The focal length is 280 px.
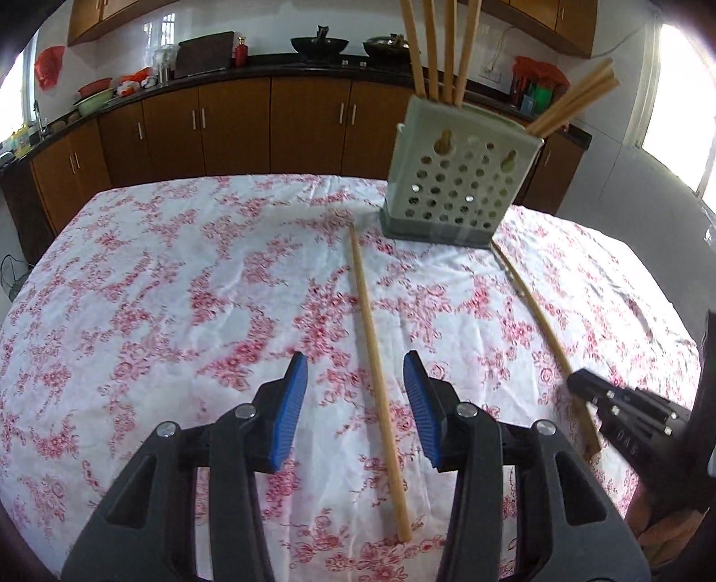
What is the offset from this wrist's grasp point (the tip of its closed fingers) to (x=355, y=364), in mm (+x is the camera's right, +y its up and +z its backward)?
(0, -12, -46)

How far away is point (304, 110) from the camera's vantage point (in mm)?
1104

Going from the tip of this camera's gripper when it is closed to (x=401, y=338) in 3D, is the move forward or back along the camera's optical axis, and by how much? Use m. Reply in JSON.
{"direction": "forward", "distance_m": 0.065}

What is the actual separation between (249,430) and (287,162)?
1.471 metres

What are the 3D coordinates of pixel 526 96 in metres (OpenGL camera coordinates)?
(1.160, 1.334, -1.240)

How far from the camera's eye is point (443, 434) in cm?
7.1

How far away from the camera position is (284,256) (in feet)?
0.783

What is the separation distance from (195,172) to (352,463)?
163.6 cm

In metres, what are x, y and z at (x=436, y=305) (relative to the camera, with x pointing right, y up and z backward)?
(0.066, -0.011, -0.222)

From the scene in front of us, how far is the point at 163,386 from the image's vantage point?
141 mm

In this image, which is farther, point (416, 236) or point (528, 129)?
point (416, 236)

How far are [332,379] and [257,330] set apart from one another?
0.063m

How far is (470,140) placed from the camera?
0.195m

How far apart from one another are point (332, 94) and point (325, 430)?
1367 millimetres

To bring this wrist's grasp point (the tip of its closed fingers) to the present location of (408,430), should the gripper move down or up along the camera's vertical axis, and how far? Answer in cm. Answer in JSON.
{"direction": "down", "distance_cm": 4.8}

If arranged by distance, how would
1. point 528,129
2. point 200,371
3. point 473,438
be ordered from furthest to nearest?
point 528,129 → point 200,371 → point 473,438

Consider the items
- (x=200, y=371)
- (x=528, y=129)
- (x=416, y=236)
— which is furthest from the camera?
(x=416, y=236)

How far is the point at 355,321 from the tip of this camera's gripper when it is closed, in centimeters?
7.1

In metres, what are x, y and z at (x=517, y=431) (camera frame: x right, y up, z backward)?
(0.053, -0.046, -0.071)

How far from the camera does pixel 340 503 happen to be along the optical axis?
11.4 cm

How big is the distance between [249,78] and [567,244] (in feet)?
4.562

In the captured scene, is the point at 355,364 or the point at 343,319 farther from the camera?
the point at 343,319

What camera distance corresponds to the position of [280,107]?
107.6 cm

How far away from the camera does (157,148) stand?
1.084 metres

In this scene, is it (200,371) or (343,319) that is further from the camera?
(343,319)

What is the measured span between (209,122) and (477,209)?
142.3 cm

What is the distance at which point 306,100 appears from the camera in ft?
3.496
